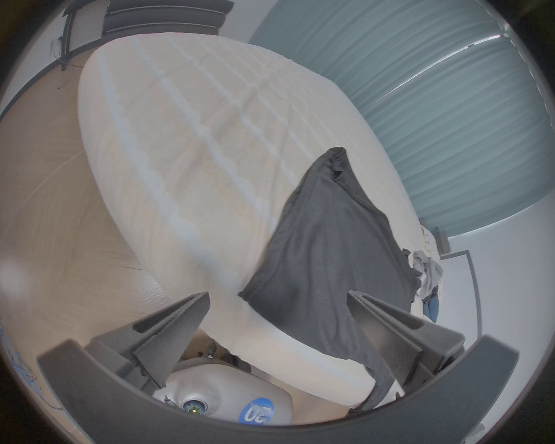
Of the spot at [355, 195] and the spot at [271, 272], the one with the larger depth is the spot at [355, 195].
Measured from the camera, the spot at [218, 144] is 15 cm away.
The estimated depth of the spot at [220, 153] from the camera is 15 cm.
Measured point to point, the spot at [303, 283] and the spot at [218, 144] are 18 cm apart.
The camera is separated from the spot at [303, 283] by 16 cm.
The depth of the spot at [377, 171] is 52 cm.
